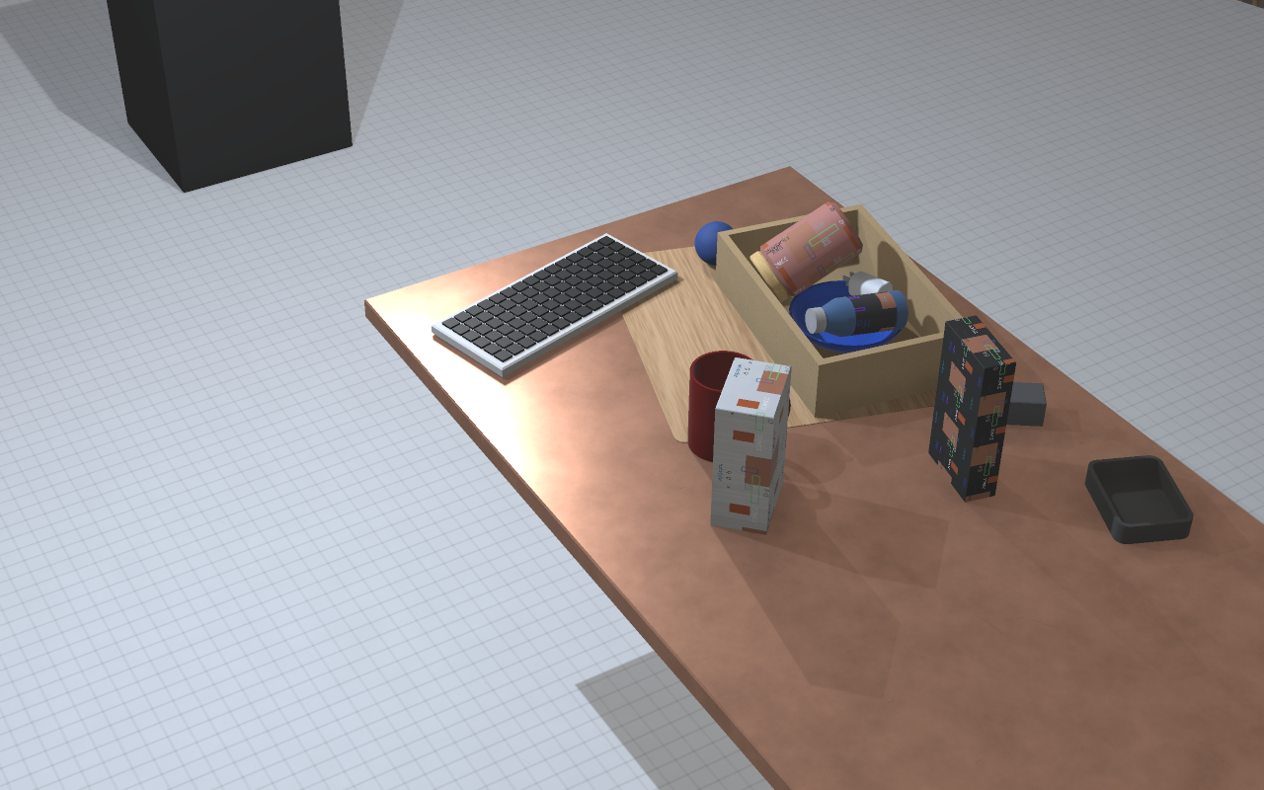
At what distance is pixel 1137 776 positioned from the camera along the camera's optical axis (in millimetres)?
1763

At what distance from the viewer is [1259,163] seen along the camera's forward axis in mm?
4090

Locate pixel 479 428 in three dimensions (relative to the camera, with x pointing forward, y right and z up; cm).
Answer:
(217.5, -17.5, -3.8)

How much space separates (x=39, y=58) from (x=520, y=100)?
1.152m

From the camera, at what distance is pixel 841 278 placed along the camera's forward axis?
7.937 feet

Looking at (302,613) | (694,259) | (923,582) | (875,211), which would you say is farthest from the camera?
(875,211)

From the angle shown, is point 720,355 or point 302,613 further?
point 302,613

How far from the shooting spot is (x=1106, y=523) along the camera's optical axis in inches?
80.53

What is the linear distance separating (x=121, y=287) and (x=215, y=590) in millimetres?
916

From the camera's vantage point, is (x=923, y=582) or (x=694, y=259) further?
(x=694, y=259)

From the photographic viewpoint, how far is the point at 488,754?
8.941 ft

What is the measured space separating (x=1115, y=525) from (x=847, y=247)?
0.489 metres

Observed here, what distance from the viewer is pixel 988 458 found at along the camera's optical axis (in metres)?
2.046

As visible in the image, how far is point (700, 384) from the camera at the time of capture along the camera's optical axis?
2.075 m

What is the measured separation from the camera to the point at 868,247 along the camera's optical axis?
94.91 inches

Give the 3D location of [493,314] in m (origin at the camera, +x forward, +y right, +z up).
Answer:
(2.327, -0.171, 0.099)

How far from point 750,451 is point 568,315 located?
0.439m
